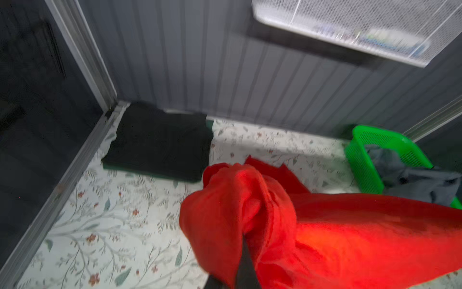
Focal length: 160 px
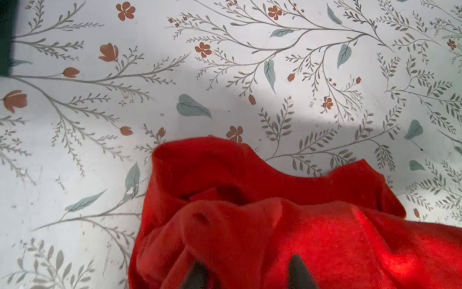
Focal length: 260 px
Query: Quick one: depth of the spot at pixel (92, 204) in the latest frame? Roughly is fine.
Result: 0.21 m.
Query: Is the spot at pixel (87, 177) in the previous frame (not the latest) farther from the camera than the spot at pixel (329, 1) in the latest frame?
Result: Yes.
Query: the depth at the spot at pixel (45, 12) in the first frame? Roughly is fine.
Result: 0.36 m.
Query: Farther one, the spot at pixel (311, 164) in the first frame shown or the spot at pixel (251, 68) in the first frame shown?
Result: The spot at pixel (311, 164) in the first frame shown.
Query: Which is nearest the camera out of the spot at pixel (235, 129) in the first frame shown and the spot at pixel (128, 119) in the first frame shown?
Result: The spot at pixel (128, 119) in the first frame shown.
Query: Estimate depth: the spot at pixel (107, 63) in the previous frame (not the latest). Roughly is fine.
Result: 0.50 m.
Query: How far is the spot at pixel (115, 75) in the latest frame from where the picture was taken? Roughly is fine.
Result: 0.22 m.
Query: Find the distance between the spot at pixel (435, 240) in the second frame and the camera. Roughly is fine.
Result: 0.15 m.
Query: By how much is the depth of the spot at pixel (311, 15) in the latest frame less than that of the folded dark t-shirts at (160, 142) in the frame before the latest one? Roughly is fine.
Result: 0.18 m.
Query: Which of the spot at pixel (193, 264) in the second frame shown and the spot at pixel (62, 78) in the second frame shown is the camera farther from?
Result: The spot at pixel (62, 78) in the second frame shown.
